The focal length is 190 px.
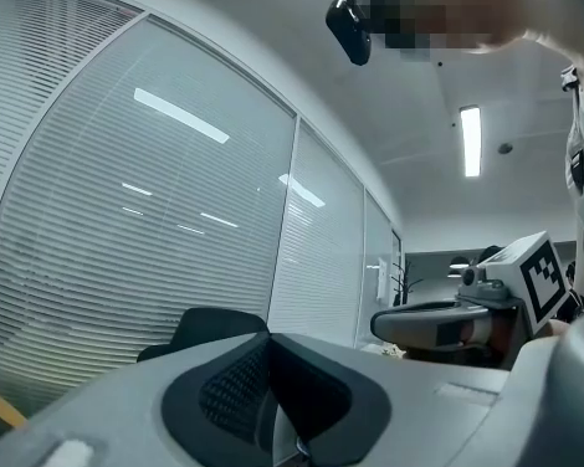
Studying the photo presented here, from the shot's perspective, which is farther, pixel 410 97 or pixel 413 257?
pixel 413 257

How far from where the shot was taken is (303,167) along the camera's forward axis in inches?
44.85

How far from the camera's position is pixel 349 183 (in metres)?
1.613

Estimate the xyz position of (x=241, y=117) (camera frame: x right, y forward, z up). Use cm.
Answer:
(-23.6, 84.3, 59.0)

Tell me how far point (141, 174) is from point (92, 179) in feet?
0.523

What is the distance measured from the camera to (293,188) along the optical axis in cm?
104.4

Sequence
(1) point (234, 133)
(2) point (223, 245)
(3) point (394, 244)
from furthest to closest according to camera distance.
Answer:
(3) point (394, 244) > (1) point (234, 133) > (2) point (223, 245)

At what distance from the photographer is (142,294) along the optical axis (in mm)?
460

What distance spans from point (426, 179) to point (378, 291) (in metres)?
1.938

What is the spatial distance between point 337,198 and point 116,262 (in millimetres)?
1366

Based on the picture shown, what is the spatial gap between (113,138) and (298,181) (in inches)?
35.67

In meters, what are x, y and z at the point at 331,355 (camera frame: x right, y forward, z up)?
(0.019, 0.076, -0.055)

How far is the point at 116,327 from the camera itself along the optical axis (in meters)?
0.379

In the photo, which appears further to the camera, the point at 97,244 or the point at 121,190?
the point at 121,190

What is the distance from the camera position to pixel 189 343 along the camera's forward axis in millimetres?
460

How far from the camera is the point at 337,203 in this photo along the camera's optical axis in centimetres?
139.5

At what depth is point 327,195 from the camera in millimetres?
1304

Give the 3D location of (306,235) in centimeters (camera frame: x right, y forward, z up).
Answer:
(8.2, 107.6, -1.0)

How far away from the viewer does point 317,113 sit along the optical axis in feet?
4.537

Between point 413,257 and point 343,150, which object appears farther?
point 413,257

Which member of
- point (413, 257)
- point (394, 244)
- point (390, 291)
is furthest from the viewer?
point (413, 257)

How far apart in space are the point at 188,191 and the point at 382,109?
85.68 inches

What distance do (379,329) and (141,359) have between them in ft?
2.062
